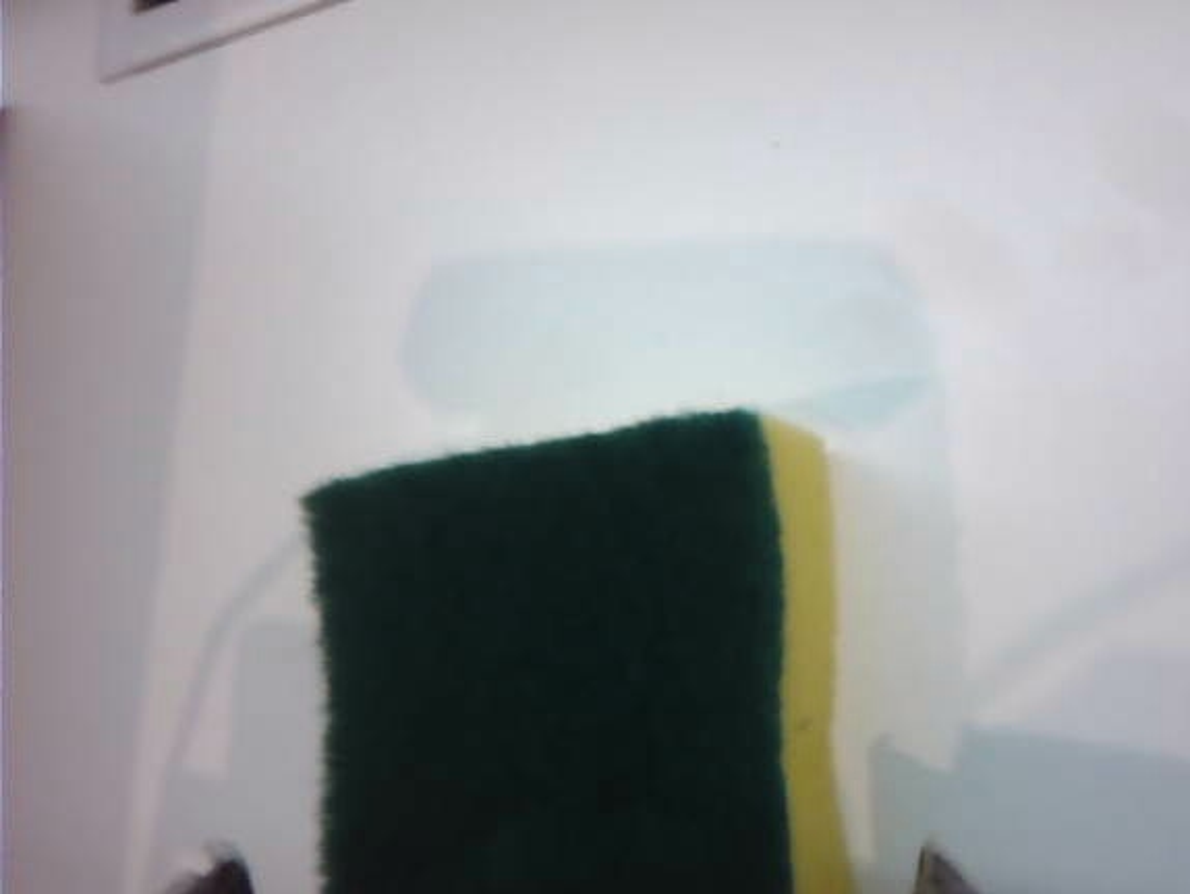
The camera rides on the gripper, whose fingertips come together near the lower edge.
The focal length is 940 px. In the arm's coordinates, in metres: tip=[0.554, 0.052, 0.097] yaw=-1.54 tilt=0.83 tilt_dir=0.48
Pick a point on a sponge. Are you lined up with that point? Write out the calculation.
Sponge: pixel (577, 631)
Going straight down, the gripper lands at: (663, 836)
Offset right in the image: about -0.011 m
Offset up in the image: about 0.024 m
Image right, in the arm's axes = (cos(yaw), sin(yaw)) = (cos(-1.54), sin(-1.54)) = (0.031, -1.000)
Image up, in the arm's axes = (-sin(yaw), cos(yaw)) = (1.000, 0.031)
Move = offset right * image right + offset up * image up = -0.011 * (0.031, -1.000) + 0.024 * (1.000, 0.031) = (0.024, 0.012) m
Goal = tip + move = (0.554, 0.052) + (0.024, 0.012) = (0.578, 0.064) m
Length of the move = sqrt(0.024^2 + 0.012^2) = 0.027 m
Lined up (within 0.02 m)? 0.027 >= 0.02, so no
